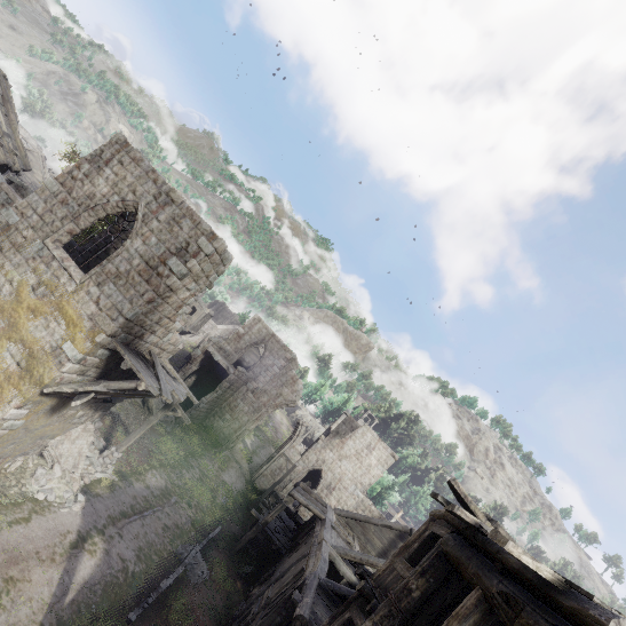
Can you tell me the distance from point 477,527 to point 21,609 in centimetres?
1222

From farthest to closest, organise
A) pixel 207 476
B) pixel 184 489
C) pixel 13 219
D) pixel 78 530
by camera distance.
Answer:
pixel 207 476
pixel 184 489
pixel 78 530
pixel 13 219

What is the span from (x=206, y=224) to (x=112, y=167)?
418cm

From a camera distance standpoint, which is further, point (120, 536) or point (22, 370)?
point (120, 536)

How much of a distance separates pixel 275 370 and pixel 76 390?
79.1 ft

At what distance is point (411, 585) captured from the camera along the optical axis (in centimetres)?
788

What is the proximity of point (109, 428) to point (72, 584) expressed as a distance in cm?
1010

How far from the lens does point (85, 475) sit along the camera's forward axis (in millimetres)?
15565

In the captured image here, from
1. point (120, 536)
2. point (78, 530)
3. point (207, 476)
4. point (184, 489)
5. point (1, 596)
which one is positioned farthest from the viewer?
point (207, 476)

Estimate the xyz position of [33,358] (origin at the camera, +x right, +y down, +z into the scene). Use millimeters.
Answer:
(-8749, 1443, 11078)

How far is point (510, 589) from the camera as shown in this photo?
553 cm

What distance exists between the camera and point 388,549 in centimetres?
2452

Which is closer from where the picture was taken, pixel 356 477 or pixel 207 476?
pixel 207 476

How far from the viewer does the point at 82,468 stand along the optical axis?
52.2 ft

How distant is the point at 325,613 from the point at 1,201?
18706 millimetres

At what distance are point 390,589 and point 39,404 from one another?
1171 centimetres

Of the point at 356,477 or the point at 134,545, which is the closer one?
the point at 134,545

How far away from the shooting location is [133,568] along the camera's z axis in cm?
1414

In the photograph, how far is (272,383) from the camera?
35.1 metres

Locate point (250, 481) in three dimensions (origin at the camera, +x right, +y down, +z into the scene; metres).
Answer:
(-5.64, 14.91, 32.03)

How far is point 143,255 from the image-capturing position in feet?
39.9

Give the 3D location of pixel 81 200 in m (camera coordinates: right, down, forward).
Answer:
(-8.15, -3.93, 12.58)

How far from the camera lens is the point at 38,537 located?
38.3ft
